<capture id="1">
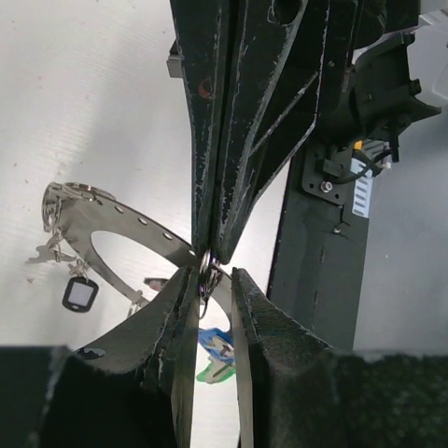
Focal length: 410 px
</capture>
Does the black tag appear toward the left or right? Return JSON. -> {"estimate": "left"}
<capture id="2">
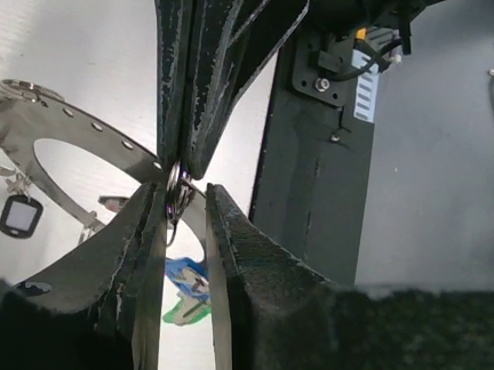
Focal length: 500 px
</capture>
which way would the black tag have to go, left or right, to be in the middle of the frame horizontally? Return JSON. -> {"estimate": "right"}
